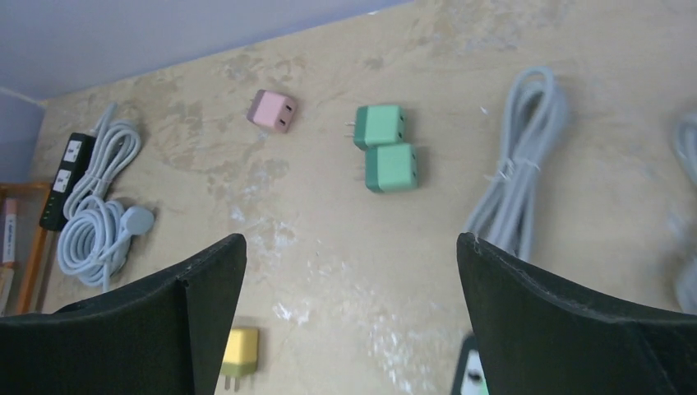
With the gripper fingers opening to 100 mm, is the pink plug at (272,110) narrow enough to fit between them?
a: No b: Yes
Answer: b: Yes
Considering the gripper fingers open to 30 mm, is the green plug at (378,131) narrow enough to fit between them?
a: Yes b: No
Answer: b: No
Along the horizontal axis of the image, is the green plug at (378,131) left or right of the pink plug at (272,110)?
a: left b: right
Answer: b: right
